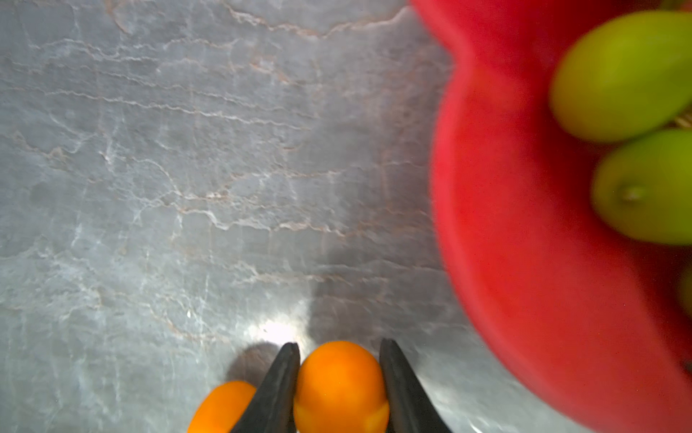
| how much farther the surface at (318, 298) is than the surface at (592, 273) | 0.04 m |
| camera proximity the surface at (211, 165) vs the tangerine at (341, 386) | The tangerine at (341, 386) |
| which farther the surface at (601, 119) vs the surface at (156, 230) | The surface at (156, 230) |
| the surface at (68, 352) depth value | 0.12 m |
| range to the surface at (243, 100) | 0.11 m |
